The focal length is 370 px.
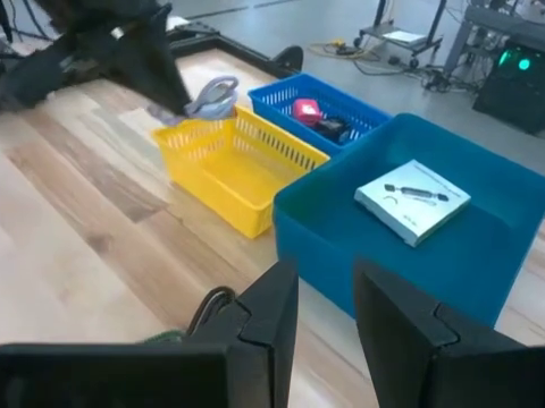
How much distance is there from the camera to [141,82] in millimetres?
288

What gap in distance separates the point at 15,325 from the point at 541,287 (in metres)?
0.46

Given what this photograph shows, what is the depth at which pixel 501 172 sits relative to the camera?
0.40m

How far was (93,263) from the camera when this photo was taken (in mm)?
325

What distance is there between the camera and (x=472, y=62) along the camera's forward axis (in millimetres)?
2788

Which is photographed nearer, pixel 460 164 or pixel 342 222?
pixel 342 222

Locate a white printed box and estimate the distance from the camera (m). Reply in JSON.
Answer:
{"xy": [412, 198], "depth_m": 0.397}

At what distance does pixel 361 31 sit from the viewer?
3.28 metres

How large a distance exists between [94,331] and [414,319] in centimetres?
27.6

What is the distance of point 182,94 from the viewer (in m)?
0.31

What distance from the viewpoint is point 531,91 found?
2334 millimetres

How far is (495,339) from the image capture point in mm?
58

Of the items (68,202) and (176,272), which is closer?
(176,272)

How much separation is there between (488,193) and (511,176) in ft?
0.11

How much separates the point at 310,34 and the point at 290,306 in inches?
142.86

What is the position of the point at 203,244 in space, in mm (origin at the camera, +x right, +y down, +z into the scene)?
(-64, 38, 352)

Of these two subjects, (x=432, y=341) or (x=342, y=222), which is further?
(x=342, y=222)

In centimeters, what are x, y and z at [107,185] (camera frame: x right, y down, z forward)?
(-17.4, -2.0, 39.9)
